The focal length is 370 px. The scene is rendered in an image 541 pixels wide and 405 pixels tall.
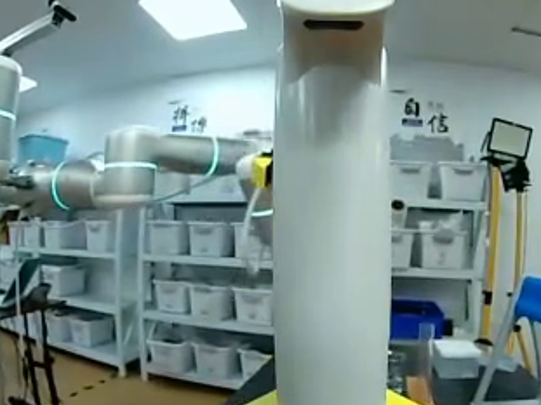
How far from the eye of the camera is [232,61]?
309.9cm

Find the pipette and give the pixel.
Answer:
[331,291]

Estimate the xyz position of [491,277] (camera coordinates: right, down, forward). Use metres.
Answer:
(1.235, 0.394, 1.766)

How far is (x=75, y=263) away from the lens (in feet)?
11.07

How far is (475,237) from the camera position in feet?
7.37

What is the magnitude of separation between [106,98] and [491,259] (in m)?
3.83

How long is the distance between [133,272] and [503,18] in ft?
11.23

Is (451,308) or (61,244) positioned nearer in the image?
(451,308)

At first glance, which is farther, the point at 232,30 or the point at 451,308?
the point at 232,30

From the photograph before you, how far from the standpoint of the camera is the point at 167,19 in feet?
7.80

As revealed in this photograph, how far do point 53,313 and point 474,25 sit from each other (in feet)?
13.97

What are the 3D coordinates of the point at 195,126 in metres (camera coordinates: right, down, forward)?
(-0.675, -0.688, 3.195)

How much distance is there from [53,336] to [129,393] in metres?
1.31

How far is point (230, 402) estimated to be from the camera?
627 mm

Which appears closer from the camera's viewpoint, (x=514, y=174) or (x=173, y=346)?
(x=514, y=174)

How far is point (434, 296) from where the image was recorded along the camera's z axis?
242.9 centimetres

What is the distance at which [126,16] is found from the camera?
2.33m

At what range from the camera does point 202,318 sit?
2.37 m
